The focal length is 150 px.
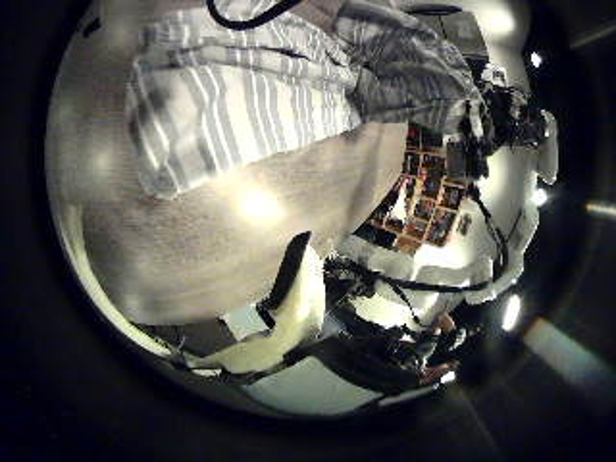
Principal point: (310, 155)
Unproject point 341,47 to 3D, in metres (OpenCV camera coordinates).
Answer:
(0.057, -0.199, 0.224)

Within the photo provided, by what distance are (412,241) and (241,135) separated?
303.5 cm

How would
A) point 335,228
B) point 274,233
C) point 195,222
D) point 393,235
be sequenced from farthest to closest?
point 393,235, point 335,228, point 274,233, point 195,222

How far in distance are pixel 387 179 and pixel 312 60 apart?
62.7cm

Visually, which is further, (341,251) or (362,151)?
(341,251)

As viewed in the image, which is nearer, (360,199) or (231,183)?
(231,183)

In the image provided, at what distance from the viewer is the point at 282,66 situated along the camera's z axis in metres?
0.15

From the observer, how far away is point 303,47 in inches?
6.22

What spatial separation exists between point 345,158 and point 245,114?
248mm

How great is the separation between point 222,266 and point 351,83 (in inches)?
14.69

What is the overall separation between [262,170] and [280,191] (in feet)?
0.16

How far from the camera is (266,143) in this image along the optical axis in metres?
0.17

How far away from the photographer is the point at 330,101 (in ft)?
0.76

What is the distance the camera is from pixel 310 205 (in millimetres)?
274

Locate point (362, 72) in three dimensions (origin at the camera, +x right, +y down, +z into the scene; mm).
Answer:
(101, -161, 246)

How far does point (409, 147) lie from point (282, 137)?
2391 mm

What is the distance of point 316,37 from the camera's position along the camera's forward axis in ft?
0.56

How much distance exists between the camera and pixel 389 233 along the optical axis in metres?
2.22

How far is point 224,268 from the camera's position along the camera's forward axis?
0.16 m

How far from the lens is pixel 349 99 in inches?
10.64

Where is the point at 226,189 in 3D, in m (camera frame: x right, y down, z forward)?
(-0.103, 0.041, 0.161)

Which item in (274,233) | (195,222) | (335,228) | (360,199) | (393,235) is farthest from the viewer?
(393,235)

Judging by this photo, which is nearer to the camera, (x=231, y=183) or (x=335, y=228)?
(x=231, y=183)
